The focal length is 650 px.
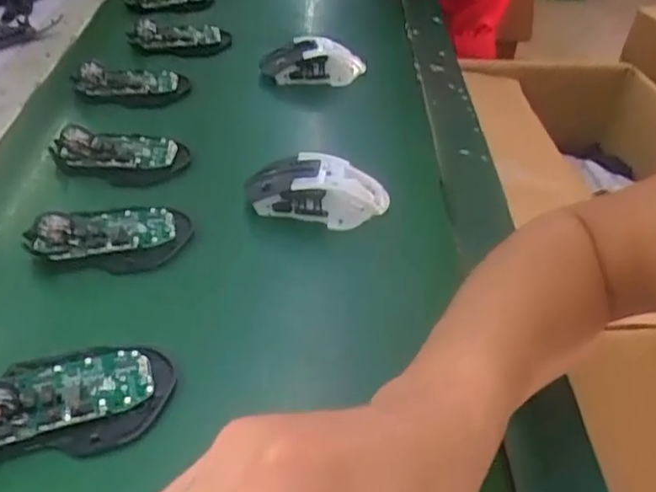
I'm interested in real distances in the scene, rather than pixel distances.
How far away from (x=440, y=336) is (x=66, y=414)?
0.22 m

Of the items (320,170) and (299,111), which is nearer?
(320,170)

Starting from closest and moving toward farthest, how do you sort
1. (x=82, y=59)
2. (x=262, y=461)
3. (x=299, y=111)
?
(x=262, y=461), (x=82, y=59), (x=299, y=111)

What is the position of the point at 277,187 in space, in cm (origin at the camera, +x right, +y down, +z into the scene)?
(-4.1, -4.8, 52.7)

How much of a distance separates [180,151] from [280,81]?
16.9 cm

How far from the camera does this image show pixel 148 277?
1.599ft

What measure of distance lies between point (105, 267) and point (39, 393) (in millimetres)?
117

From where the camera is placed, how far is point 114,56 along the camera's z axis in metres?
0.73

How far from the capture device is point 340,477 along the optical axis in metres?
0.17

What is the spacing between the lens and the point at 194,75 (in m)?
0.73

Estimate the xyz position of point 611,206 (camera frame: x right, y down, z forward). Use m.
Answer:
(0.161, -0.022, 0.362)

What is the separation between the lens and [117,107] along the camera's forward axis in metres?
0.68

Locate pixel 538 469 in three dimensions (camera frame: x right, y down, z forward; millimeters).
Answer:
(123, 131, 374)

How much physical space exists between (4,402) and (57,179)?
0.25 metres

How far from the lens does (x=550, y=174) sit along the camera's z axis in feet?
3.17

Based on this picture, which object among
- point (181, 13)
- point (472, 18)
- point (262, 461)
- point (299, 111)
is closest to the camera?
point (262, 461)

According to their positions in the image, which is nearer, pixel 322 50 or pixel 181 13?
pixel 322 50

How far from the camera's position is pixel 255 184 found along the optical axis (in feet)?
1.75

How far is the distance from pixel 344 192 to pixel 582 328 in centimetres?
23.0

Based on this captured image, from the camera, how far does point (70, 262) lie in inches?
18.69

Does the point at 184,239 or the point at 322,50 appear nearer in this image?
the point at 184,239

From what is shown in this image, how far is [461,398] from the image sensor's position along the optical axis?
23.9cm

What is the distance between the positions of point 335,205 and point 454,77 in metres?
0.36
